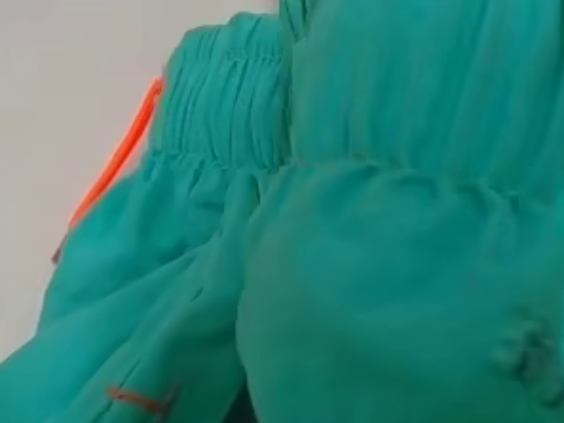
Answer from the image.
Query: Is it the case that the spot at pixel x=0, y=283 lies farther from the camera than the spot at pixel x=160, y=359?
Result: Yes
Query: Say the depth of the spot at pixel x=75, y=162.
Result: 25.6 cm
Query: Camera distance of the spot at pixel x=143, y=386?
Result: 8.6 cm
